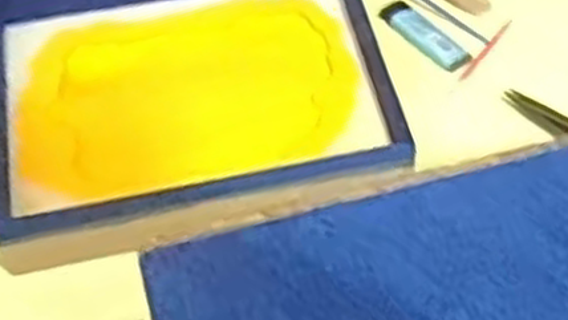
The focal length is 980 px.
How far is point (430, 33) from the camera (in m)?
0.710
